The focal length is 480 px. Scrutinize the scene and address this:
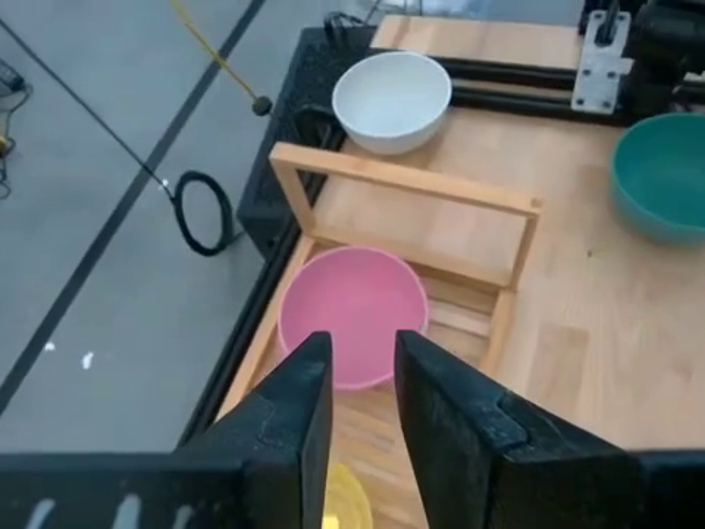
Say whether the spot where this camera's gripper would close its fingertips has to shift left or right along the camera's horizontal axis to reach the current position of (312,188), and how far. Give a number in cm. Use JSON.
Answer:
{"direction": "left", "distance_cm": 6.0}

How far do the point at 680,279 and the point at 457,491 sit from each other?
55.3cm

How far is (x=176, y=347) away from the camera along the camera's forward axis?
1.498 m

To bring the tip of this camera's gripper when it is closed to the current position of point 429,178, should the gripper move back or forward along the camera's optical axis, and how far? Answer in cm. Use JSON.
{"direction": "forward", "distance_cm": 30.9}

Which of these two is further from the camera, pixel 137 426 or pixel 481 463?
pixel 137 426

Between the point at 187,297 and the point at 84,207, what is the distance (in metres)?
0.674

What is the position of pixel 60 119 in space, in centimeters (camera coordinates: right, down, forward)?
(-135.3, -67.1, 212.4)

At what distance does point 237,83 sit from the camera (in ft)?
6.694

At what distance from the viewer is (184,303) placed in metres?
1.571

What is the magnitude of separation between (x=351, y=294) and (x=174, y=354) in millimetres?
1151

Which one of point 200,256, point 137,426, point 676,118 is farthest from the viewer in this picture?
point 200,256

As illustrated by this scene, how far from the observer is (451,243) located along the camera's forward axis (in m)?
0.578

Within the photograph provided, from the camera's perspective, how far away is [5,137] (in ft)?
6.898

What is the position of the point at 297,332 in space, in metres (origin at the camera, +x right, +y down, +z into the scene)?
(-0.057, 0.069, 0.478)

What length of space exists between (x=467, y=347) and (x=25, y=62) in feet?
9.430

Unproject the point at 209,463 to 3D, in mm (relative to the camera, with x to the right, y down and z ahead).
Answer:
(-10, 14, 33)

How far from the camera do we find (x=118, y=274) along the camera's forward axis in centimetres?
166.9

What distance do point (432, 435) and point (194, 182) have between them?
5.925 ft

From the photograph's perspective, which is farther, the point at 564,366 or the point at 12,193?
the point at 12,193

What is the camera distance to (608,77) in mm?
621

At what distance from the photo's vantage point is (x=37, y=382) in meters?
1.512

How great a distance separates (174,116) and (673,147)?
1.916 meters

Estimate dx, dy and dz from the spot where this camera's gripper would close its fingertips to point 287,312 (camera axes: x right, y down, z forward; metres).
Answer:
(-0.071, 0.028, 0.365)

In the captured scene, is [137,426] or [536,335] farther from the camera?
[137,426]

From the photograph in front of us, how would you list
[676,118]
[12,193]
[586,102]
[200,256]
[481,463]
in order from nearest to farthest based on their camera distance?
1. [481,463]
2. [676,118]
3. [586,102]
4. [200,256]
5. [12,193]

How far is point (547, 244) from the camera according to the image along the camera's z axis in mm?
559

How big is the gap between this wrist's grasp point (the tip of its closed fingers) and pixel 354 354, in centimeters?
39.1
